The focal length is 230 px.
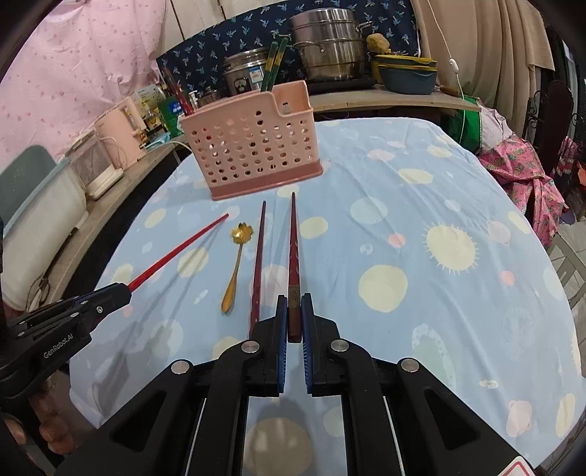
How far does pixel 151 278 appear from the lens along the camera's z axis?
0.863ft

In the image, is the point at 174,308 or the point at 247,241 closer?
the point at 174,308

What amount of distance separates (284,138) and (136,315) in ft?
1.007

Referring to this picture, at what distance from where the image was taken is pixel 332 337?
3.36 inches

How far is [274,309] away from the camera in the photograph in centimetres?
20.1

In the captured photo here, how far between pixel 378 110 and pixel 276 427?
819mm

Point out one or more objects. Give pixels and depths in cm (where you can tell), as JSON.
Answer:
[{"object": "dark red chopstick", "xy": [293, 252]}, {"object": "spoon", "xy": [236, 264], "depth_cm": 24.9}, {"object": "holder", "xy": [253, 150], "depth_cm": 29.7}]

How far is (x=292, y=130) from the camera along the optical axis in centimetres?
28.7

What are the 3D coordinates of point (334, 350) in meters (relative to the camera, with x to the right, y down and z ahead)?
(0.014, 0.037, 0.074)

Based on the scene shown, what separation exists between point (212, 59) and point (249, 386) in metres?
1.424

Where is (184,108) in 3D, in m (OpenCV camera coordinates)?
(-0.170, -0.212, 0.274)

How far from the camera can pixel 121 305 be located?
142 millimetres

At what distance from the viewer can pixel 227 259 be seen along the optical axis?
25.7 centimetres

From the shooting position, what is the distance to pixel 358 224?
0.821ft

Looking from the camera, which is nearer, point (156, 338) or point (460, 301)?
point (460, 301)

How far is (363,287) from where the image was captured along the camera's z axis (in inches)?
7.76

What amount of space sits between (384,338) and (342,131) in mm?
438
